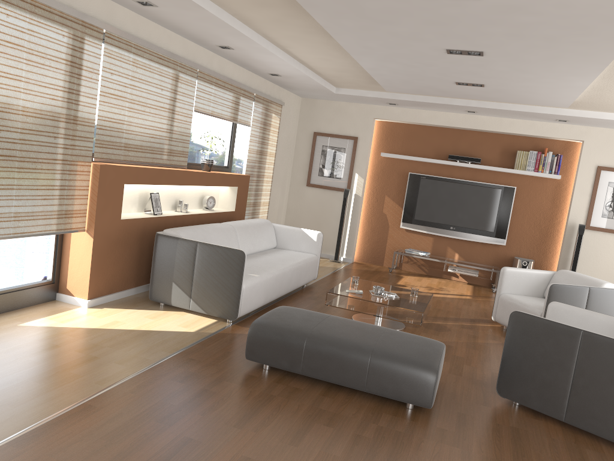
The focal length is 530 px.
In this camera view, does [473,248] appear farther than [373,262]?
No

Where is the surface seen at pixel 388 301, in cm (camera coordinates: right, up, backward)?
(76, -65, -493)

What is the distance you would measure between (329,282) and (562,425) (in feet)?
12.1

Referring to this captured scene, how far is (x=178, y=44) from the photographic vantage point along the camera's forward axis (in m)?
5.22

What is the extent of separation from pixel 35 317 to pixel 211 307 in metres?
1.35

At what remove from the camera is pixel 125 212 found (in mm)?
5137

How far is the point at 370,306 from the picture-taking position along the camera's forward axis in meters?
5.13

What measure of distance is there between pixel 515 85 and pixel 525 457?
12.2ft

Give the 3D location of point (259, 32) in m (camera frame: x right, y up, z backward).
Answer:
(-0.45, 1.85, -4.99)

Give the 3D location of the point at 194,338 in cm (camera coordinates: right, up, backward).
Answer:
(-86, -83, -408)

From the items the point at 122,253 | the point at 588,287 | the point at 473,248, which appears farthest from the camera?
the point at 473,248

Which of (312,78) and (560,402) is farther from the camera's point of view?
(312,78)

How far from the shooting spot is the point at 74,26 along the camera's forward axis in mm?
3934

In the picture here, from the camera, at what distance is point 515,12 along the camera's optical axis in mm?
3213

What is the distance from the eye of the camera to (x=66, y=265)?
4.51m

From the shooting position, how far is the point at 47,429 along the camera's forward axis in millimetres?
2561

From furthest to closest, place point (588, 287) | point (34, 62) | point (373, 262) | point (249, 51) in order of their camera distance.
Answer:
1. point (373, 262)
2. point (249, 51)
3. point (588, 287)
4. point (34, 62)

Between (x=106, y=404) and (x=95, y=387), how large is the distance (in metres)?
0.23

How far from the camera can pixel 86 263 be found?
4440 mm

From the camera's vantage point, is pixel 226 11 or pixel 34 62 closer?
pixel 34 62

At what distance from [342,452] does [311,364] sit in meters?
0.80

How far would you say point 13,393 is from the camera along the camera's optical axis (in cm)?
286

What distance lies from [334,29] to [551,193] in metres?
5.03
